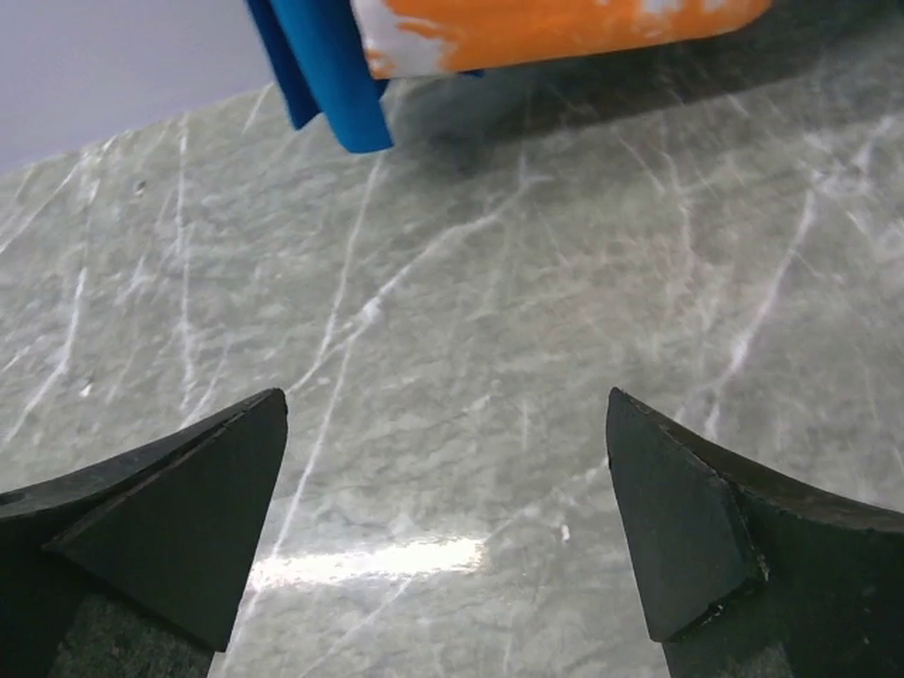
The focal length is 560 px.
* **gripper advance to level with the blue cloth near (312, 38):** 0.216 m
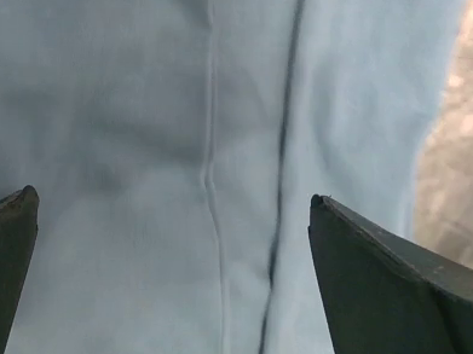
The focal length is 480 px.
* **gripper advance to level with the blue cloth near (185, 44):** 0.065 m
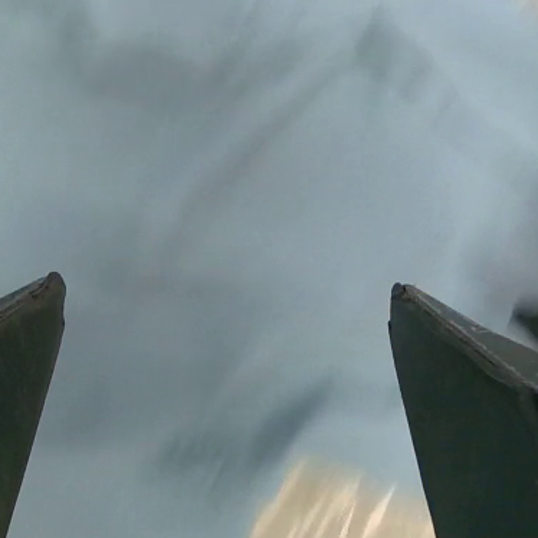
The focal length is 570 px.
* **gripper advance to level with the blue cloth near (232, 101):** 0.160 m
